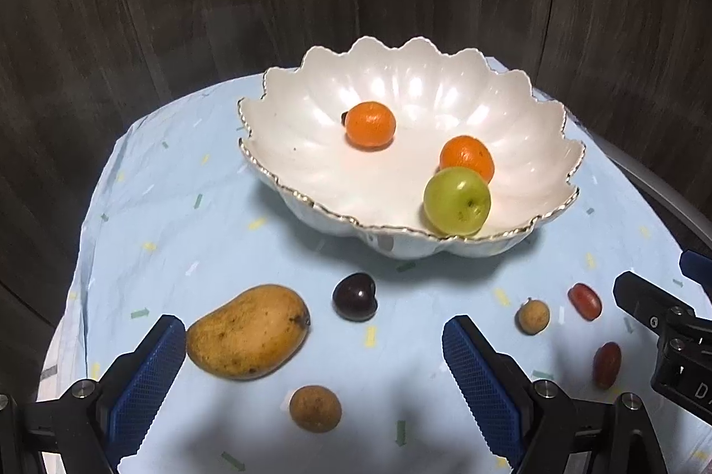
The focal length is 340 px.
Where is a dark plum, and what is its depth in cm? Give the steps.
Position in the image: (355, 295)
Edges: (351, 274), (357, 321)
Size in pixels = sqrt((357 - 351)**2 + (321 - 274)**2) = 47 px
Physical size ~ 2.9 cm
Distance = focal length * physical size / size in pixels = 340 * 2.9 / 47 = 21.0 cm
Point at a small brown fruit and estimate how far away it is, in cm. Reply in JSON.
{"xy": [316, 408], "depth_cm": 15.5}
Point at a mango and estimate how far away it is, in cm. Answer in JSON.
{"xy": [249, 331], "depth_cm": 17.5}
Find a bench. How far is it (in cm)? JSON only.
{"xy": [218, 191], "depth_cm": 29.3}
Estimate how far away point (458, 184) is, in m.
0.209
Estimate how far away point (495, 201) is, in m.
0.250
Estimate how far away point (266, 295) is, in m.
0.188
